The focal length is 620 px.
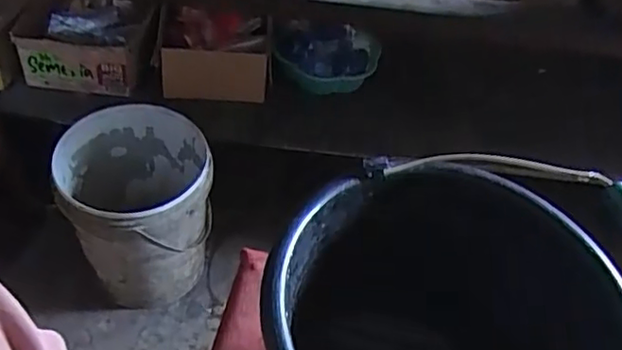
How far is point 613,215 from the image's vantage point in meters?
0.473

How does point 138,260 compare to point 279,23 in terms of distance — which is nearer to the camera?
point 138,260

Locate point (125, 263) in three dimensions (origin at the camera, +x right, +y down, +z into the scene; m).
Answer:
(-0.384, 0.183, 1.268)

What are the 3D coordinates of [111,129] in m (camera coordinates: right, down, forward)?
(-0.437, -0.100, 1.347)

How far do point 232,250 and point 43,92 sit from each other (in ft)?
1.850

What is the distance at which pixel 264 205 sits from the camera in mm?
1470

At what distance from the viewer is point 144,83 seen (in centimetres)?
137.7

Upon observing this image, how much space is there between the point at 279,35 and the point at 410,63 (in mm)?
310

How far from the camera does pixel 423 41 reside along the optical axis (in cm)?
133.0

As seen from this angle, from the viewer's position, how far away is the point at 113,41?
1.369 metres

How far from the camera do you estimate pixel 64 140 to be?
1230 millimetres

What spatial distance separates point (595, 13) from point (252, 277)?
0.873 metres

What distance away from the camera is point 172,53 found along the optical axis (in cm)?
137.0

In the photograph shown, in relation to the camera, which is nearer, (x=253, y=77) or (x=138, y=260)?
(x=138, y=260)

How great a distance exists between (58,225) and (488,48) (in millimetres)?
1017

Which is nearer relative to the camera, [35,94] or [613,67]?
[613,67]

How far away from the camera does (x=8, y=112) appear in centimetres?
139.1

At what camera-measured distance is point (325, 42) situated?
4.741 ft

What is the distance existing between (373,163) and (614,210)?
0.608ft

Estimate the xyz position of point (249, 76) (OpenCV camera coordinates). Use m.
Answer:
(-0.141, -0.225, 1.411)

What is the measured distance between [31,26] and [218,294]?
709mm
